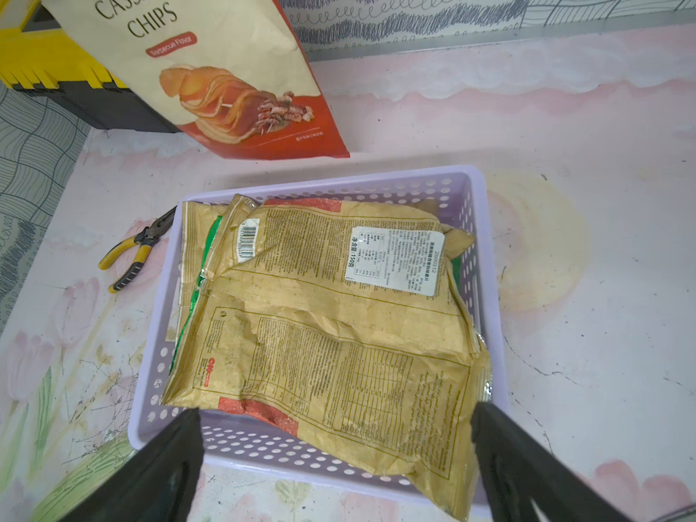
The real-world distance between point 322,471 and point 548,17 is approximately 0.57 m.
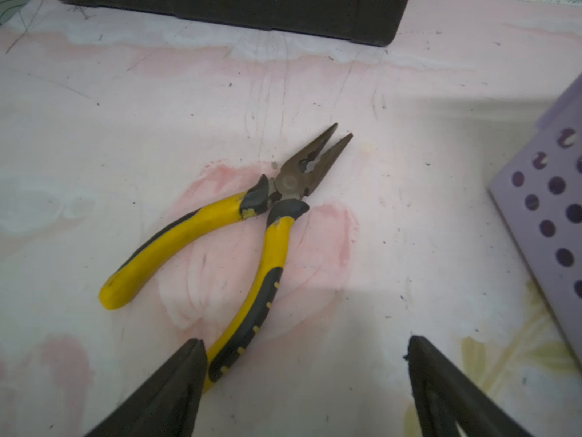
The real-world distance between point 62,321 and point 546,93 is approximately 0.37 m.
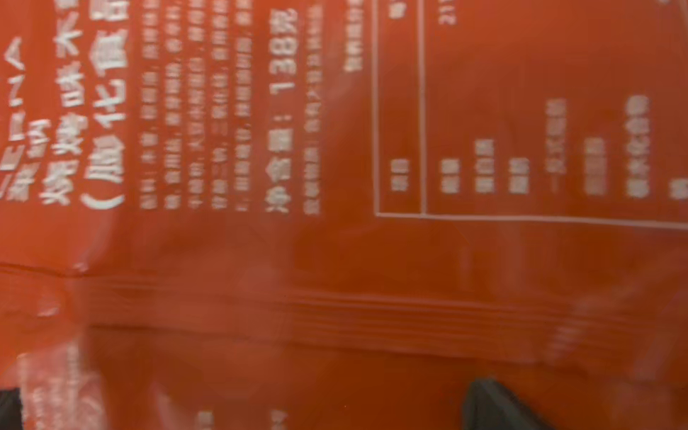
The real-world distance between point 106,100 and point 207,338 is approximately 0.06 m.
